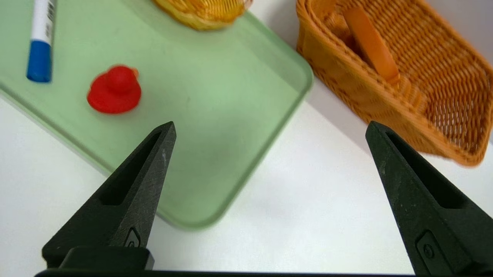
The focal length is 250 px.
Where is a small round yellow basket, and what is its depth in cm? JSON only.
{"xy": [202, 12], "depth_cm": 30.7}
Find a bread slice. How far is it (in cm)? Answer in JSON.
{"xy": [371, 42], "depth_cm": 26.9}
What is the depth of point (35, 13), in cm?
24.4
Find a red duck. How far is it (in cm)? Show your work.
Location: (114, 89)
Endpoints: (87, 101), (138, 83)
Size in the image = √((138 − 87)² + (101 − 83)²) = 54 px
True size ≈ 4.8 cm
Depth = focal length × true size / size in the image = 250 × 4.8 / 54 = 22.2 cm
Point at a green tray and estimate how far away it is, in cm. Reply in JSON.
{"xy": [215, 99], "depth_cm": 29.7}
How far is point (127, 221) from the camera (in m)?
0.069
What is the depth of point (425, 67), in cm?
39.3
